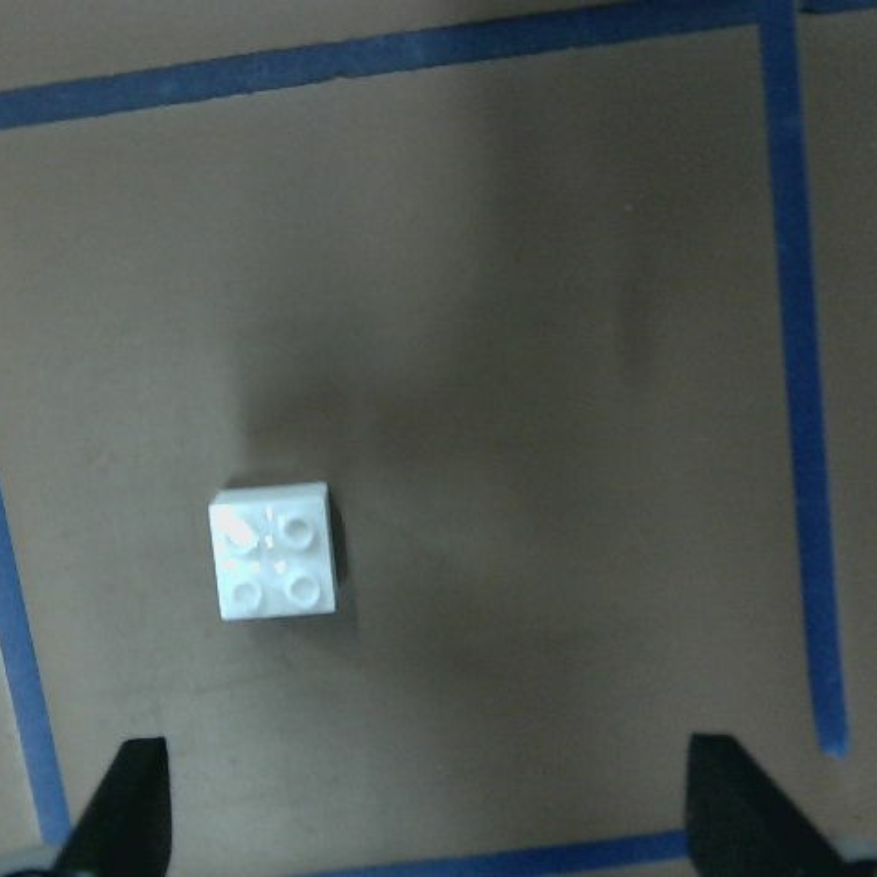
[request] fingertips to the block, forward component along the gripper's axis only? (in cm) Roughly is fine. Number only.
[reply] 7
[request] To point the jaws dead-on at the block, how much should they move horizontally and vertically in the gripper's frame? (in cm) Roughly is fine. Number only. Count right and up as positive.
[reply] (-4, +3)
